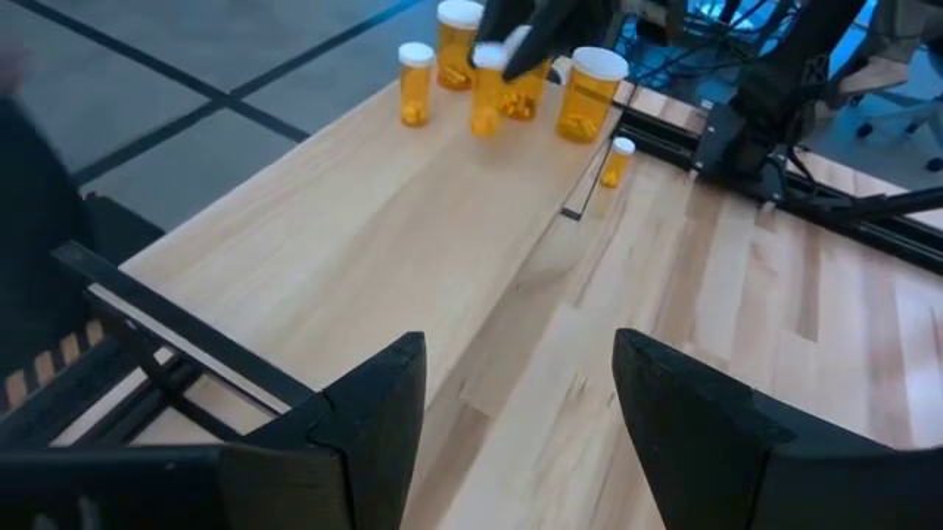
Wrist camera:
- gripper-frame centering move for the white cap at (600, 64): 0.088 m right, 0.080 m up.
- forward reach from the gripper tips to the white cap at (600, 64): 0.316 m.
